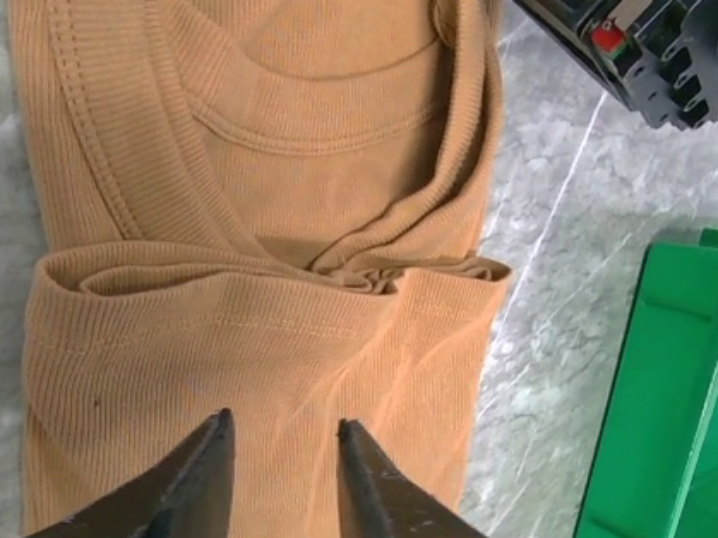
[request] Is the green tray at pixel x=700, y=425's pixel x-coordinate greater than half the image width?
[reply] Yes
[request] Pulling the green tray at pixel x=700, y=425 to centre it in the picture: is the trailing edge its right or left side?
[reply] Right
